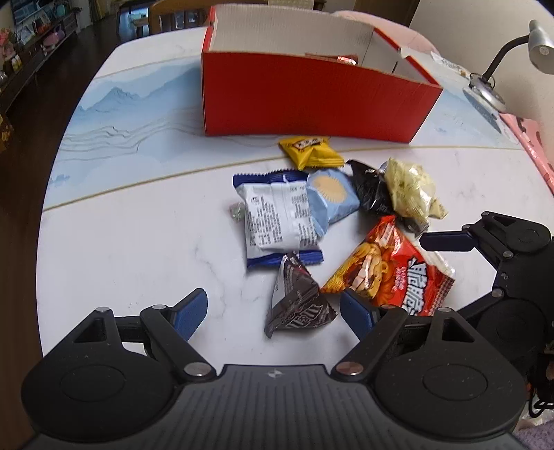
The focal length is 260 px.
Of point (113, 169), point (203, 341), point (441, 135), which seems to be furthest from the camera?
point (441, 135)

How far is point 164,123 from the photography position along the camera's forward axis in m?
0.280

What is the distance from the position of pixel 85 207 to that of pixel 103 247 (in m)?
0.056

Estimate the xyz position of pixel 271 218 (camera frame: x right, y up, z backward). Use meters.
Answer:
(-0.002, 0.010, -0.209)

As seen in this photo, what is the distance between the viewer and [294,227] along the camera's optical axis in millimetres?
210

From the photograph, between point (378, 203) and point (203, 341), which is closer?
point (203, 341)

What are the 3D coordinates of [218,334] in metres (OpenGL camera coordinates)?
(-0.042, -0.078, -0.181)

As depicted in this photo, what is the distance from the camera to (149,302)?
0.605 feet

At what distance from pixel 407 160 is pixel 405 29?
0.803m

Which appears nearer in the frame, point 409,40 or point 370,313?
point 370,313

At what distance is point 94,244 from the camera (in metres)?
0.198

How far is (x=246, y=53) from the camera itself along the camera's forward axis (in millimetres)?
188

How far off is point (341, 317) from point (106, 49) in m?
3.240

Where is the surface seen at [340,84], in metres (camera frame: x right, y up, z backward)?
(0.067, 0.148, -0.228)

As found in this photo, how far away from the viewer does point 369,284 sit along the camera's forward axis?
0.186 metres

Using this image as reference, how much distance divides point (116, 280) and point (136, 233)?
0.047 metres

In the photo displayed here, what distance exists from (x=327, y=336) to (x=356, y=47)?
459mm

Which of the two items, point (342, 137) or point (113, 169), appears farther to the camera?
point (342, 137)

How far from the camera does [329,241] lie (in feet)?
0.762

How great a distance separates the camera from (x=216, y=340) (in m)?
0.179

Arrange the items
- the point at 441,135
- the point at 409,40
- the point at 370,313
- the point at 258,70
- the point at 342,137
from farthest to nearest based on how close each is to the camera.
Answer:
the point at 409,40, the point at 441,135, the point at 342,137, the point at 258,70, the point at 370,313

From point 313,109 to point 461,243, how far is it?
0.200m

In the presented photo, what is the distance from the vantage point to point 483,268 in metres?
0.245
